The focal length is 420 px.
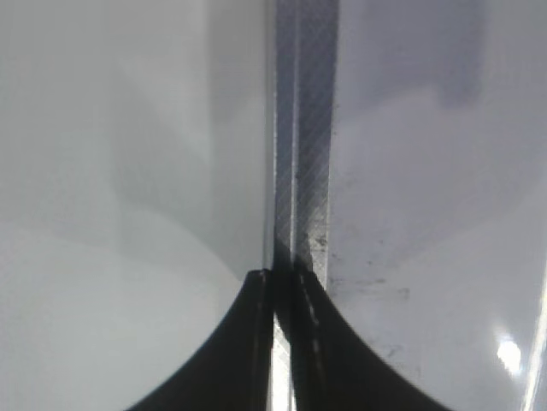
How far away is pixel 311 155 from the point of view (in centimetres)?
12.0

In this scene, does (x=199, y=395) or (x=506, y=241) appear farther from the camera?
(x=506, y=241)

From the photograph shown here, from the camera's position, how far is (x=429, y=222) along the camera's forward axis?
130 millimetres

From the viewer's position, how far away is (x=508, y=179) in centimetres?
13.0

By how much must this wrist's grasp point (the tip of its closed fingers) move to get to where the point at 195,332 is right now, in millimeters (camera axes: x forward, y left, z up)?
(14, 28, -9)

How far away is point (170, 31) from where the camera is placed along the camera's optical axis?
0.110 meters

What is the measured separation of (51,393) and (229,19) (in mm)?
125

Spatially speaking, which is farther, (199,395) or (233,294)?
(233,294)

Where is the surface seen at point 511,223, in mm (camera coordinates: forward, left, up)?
(134, -75, -10)

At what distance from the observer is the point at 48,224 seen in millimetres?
120

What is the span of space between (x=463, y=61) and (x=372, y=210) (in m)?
0.048

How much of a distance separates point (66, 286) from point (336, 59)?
3.98 inches

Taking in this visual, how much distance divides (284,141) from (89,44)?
0.185 feet

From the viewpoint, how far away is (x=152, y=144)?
0.384ft

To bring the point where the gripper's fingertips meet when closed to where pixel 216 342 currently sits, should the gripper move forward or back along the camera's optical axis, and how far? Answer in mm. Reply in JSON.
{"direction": "back", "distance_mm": 39}

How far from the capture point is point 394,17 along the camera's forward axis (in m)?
0.112

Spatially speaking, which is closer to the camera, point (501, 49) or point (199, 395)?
point (199, 395)

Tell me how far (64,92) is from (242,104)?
4.6 centimetres

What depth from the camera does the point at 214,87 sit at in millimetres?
114

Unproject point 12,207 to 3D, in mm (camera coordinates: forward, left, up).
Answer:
(117, 72, -4)

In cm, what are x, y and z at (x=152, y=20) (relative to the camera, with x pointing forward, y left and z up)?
(10.9, 3.1, 4.4)

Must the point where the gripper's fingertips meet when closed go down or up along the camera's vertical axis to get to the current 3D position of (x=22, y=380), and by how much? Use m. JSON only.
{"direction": "down", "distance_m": 0.023}

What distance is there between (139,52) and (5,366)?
0.103 m

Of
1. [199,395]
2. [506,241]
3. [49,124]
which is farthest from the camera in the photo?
[506,241]

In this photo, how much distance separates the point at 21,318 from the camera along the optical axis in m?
0.126

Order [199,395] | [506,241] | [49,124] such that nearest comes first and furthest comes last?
[199,395] → [49,124] → [506,241]

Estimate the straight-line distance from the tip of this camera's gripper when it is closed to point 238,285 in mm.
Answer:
19
